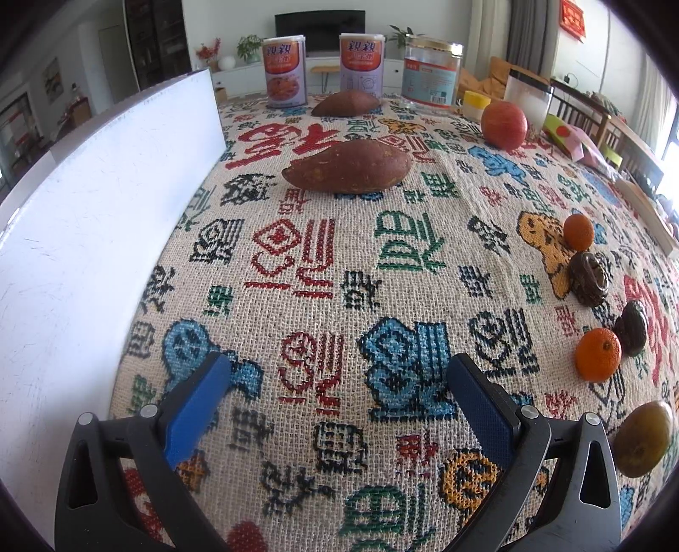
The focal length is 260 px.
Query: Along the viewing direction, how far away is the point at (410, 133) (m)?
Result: 0.266 metres
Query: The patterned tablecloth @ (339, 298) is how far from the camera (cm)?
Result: 13.3 centimetres
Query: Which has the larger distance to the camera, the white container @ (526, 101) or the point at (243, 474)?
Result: the white container @ (526, 101)
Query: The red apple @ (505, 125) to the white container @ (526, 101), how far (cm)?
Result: 15.7 centimetres
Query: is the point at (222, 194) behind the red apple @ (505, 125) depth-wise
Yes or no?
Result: no
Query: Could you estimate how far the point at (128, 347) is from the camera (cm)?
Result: 11.3 centimetres
